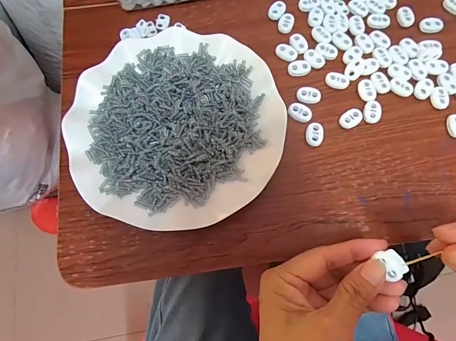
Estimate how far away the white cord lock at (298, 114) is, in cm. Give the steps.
Edge pixels: (288, 107), (311, 117)
True size ≈ 2.4 cm
Size in pixels = √((311 − 288)² + (117 − 107)²) = 25 px
Focal length ≈ 310 px
Distance from the camera = focal length × true size / size in pixels = 310 × 2.4 / 25 = 29.8 cm
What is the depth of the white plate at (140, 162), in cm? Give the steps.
Edge pixels: (62, 127), (287, 127)
True size ≈ 20.2 cm
Size in pixels = 287 − 62 = 225 px
Distance from the camera = focal length × true size / size in pixels = 310 × 20.2 / 225 = 27.8 cm
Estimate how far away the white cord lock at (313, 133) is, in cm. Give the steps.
Edge pixels: (314, 122), (314, 147)
True size ≈ 2.3 cm
Size in pixels = 147 − 122 = 25 px
Distance from the camera = focal length × true size / size in pixels = 310 × 2.3 / 25 = 28.5 cm
